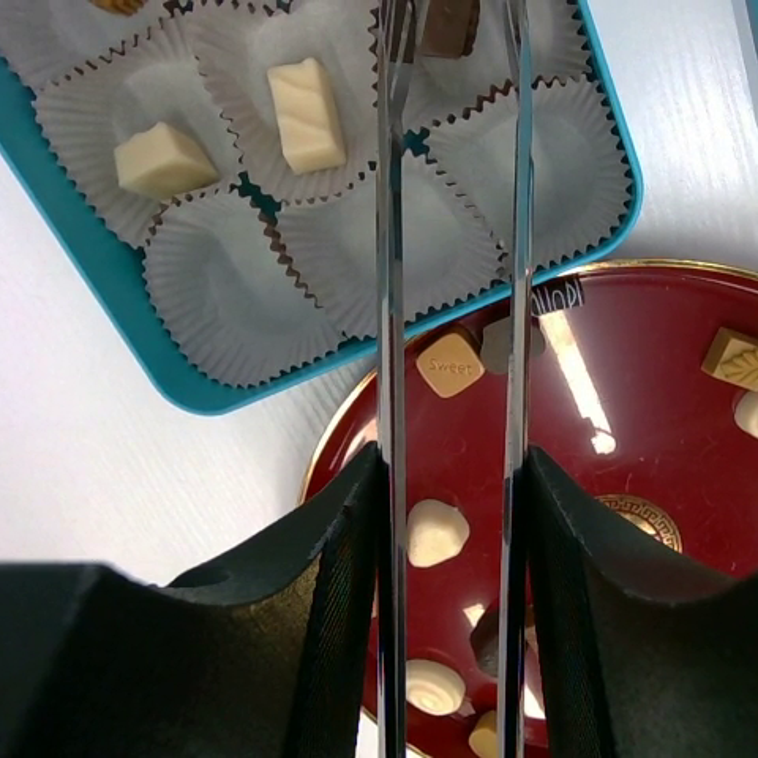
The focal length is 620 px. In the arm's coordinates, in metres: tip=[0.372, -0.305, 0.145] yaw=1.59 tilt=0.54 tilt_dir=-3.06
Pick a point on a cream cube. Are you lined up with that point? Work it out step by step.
Cream cube: pixel (300, 86)
Where the gripper would land: (465, 335)
Offset right in the picture ≈ -0.059 m
Offset up in the picture ≈ 0.094 m
Picture right, in the arm's axes = (cos(yaw), sin(yaw)) = (cos(1.59), sin(1.59)) = (-0.019, 1.000)
Picture up, in the arm's axes = (-sin(yaw), cos(yaw)) = (-1.000, -0.019)
Move = offset right × picture right + offset up × picture up = -0.059 × (-0.019, 1.000) + 0.094 × (-1.000, -0.019) = (-0.093, -0.061) m
New position = tip + move = (0.372, -0.305) + (-0.093, -0.061) = (0.279, -0.366) m
Distance to move = √((-0.093)² + (-0.061)²) = 0.111 m
Lined up (within 0.02 m)? 0.111 ≥ 0.02, so no
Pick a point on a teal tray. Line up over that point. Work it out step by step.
Teal tray: pixel (108, 264)
Where the gripper would land: (465, 335)
Offset right in the picture ≈ -0.129 m
Offset up in the picture ≈ 0.032 m
Picture right, in the arm's axes = (cos(yaw), sin(yaw)) = (cos(1.59), sin(1.59)) = (-0.019, 1.000)
Picture up, in the arm's axes = (-sin(yaw), cos(yaw)) = (-1.000, -0.019)
Move = offset right × picture right + offset up × picture up = -0.129 × (-0.019, 1.000) + 0.032 × (-1.000, -0.019) = (-0.030, -0.130) m
New position = tip + move = (0.372, -0.305) + (-0.030, -0.130) = (0.342, -0.435) m
Distance to move = √((-0.030)² + (-0.130)²) = 0.133 m
Already lined up (within 0.02 m)? 0.133 ≥ 0.02, so no
